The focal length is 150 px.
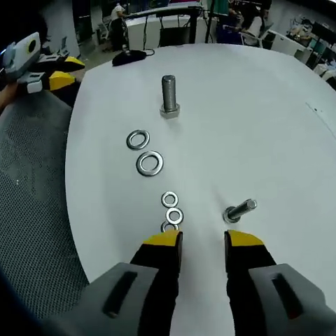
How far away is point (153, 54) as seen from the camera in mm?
388

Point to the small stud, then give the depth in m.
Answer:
[240, 210], 0.108 m

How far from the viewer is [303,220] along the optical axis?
12.4 cm

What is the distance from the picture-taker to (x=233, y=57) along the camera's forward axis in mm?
359

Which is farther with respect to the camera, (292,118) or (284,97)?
(284,97)

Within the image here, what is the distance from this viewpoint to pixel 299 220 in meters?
0.13

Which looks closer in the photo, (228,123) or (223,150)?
(223,150)

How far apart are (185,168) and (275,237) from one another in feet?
0.46

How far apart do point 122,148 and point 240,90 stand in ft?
0.84

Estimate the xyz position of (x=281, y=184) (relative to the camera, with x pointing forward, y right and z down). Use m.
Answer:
(0.153, 0.148, 0.023)

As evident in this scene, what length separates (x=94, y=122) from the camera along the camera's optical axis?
0.806ft

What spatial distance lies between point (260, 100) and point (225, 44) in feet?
1.50

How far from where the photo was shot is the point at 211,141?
19.6 centimetres

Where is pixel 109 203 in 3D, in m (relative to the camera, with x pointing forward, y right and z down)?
(0.171, -0.075, 0.044)

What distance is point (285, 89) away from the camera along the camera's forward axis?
0.852ft

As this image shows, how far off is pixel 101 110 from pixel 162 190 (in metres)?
0.21

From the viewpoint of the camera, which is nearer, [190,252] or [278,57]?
[190,252]

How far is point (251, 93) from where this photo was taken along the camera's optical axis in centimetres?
24.7
